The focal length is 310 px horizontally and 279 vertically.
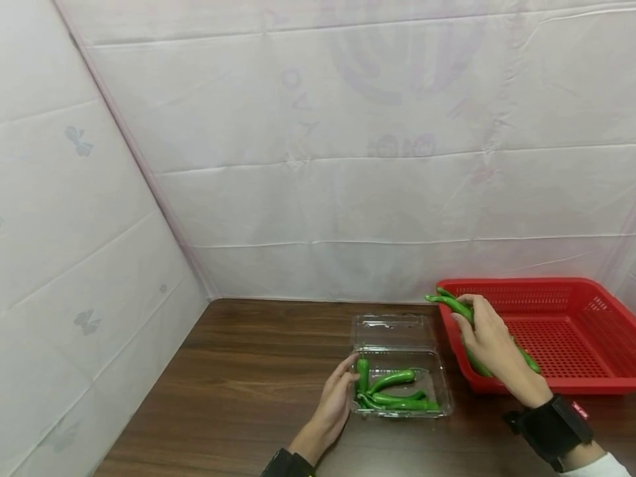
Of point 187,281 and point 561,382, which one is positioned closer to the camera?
point 561,382

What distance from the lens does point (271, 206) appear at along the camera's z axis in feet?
2.071

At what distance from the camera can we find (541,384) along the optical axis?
0.373m

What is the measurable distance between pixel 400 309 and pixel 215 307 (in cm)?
47.0

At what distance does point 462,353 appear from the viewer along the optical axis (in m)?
0.512

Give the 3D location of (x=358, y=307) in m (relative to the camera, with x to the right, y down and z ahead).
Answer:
(0.103, 0.191, 0.776)

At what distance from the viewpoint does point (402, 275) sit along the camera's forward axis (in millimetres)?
704

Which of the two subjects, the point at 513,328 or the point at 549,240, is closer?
the point at 549,240

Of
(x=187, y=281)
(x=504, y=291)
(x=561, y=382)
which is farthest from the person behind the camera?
(x=187, y=281)

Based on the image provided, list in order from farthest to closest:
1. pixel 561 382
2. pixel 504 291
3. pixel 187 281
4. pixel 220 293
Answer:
pixel 220 293
pixel 187 281
pixel 504 291
pixel 561 382

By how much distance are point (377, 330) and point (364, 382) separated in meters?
0.140

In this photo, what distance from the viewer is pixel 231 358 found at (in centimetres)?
68.9

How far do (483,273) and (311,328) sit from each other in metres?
0.416

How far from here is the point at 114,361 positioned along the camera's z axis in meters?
0.559

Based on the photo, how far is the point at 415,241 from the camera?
2.077 feet

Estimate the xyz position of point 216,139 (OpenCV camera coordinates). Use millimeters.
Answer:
(-170, -186, 547)

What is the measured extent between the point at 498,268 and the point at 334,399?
1.485 ft

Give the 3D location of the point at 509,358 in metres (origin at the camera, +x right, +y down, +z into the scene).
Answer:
(0.257, 0.179, 0.396)

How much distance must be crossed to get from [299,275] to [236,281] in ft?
0.548

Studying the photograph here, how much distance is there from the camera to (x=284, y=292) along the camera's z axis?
79.7 centimetres

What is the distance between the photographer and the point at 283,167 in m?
0.572

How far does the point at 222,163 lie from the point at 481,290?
0.604 m

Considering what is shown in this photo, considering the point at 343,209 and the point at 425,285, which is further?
the point at 425,285
